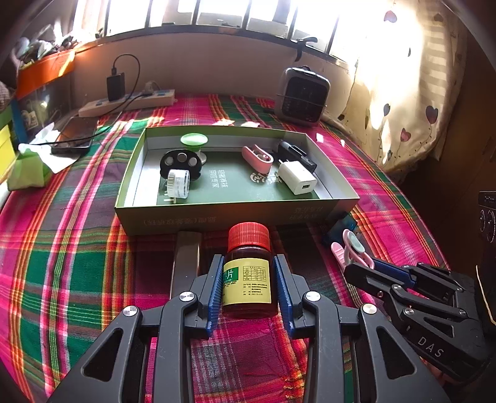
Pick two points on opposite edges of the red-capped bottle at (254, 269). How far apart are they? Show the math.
Actual span ~ 2.9 cm
Edge pixels: (223, 271), (274, 269)
Apparent span = sqrt((274 - 223)**2 + (271 - 269)**2) = 51 px
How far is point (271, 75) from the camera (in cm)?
47.1
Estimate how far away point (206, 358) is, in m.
0.098
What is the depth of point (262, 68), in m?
0.451
